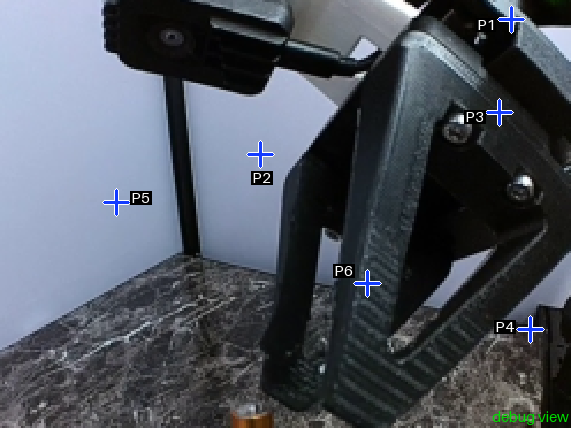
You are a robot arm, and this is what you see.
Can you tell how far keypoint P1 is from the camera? Keypoint P1 sits about 8.1 centimeters away.
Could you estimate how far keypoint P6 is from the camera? I'd estimate 7.2 centimeters.
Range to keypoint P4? Depth: 52.2 centimeters.
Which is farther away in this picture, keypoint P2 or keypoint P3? That would be keypoint P2.
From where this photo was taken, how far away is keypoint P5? About 73.7 centimeters from the camera.
